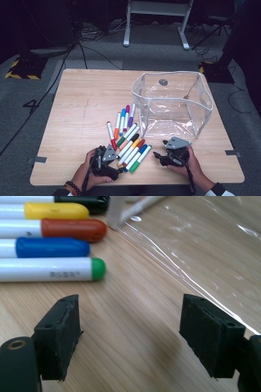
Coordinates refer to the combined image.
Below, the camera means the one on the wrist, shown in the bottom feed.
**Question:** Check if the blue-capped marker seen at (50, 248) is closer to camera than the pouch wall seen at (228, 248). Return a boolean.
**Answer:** True

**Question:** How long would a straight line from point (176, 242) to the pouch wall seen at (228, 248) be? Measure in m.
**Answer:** 0.047 metres

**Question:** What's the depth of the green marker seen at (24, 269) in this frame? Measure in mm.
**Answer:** 106 millimetres

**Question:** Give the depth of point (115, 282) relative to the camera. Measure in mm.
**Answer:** 124 millimetres

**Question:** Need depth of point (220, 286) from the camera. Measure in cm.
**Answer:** 13.8 centimetres

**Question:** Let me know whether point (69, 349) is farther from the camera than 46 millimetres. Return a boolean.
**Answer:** True

